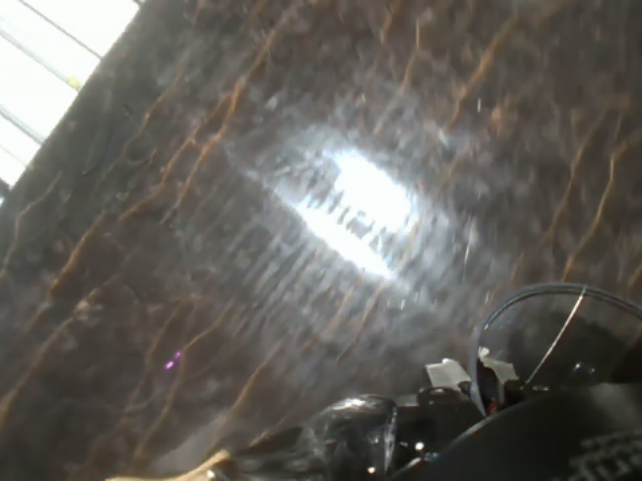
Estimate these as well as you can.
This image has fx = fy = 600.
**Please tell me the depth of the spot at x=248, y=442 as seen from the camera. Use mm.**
391 millimetres.

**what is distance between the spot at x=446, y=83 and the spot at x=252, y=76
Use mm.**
128 millimetres.

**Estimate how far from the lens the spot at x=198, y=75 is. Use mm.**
414 millimetres.

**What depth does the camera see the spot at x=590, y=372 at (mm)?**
337 millimetres.

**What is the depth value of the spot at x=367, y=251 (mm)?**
387 millimetres.

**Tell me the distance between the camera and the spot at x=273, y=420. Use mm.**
390 millimetres.

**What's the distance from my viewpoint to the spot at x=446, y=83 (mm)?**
385 millimetres.

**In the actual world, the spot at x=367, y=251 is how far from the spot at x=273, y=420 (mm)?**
123 millimetres.

